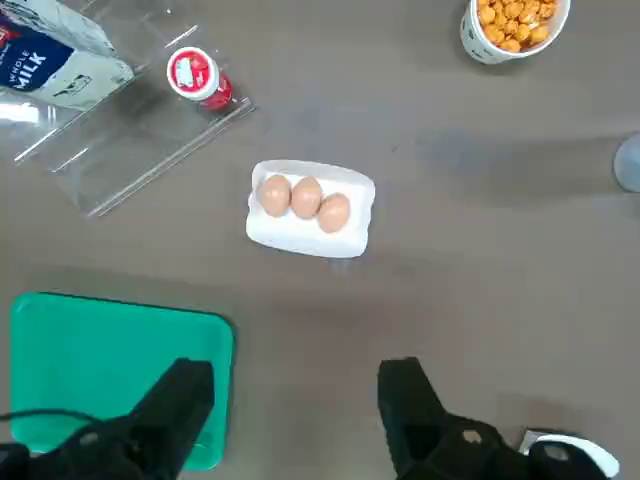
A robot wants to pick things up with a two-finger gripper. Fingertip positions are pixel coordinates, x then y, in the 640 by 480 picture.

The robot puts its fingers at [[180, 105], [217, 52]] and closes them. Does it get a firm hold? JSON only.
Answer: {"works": true}

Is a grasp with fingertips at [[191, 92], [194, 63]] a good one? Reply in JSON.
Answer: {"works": false, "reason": "too_narrow"}

